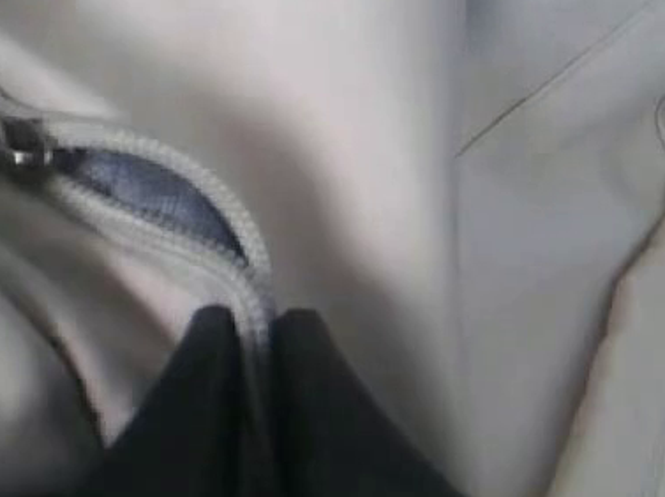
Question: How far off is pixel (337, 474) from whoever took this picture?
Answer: around 81mm

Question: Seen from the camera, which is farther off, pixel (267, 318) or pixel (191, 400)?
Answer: pixel (267, 318)

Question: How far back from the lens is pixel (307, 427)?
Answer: around 89mm

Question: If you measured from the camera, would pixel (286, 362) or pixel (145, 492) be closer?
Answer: pixel (145, 492)

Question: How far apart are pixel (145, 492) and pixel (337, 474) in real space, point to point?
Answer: around 17mm

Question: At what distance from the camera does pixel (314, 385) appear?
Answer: around 96mm

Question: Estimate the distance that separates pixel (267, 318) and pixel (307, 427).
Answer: around 26mm

